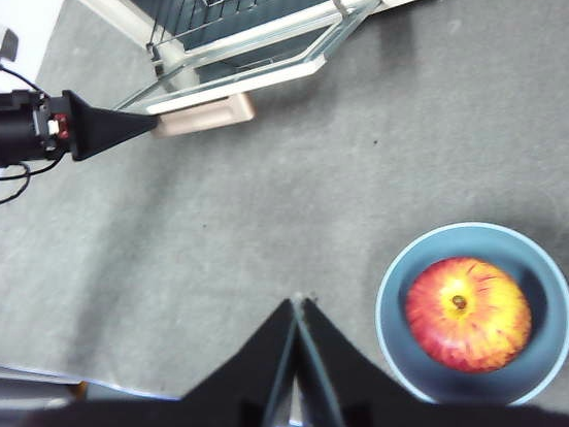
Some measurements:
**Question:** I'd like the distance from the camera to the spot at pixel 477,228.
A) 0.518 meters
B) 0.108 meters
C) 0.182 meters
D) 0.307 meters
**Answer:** D) 0.307 meters

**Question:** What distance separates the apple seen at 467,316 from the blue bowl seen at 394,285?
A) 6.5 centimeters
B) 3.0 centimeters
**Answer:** A) 6.5 centimeters

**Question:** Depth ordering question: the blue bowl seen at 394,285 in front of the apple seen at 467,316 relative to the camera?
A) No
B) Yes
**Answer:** A) No

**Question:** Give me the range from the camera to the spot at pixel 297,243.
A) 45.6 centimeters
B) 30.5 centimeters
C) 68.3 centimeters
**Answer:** A) 45.6 centimeters

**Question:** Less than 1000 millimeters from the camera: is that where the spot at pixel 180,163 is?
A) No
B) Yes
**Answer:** B) Yes

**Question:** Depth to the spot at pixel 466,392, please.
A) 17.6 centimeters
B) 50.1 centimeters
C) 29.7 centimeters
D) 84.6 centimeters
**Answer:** C) 29.7 centimeters

